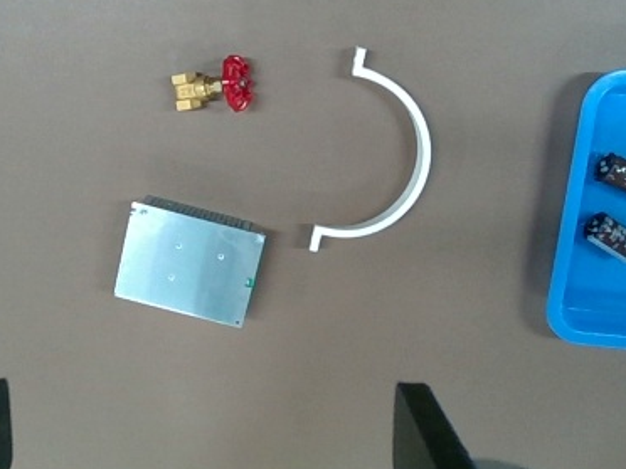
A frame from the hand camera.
What is the distance that the fingertips are from the red handwheel at (234, 68)? Answer in inches.
=> 17.7 in
